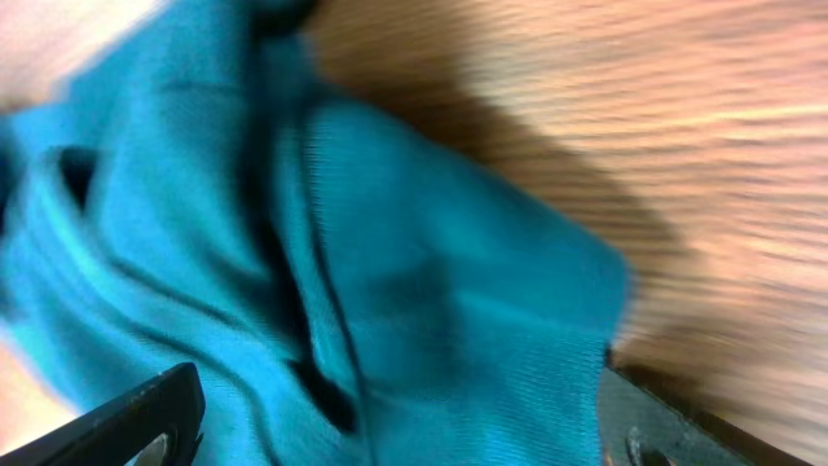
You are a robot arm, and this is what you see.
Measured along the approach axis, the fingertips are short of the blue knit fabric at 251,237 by 16 millimetres.
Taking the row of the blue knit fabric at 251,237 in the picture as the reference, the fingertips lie below it.
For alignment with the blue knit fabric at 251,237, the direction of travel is left.
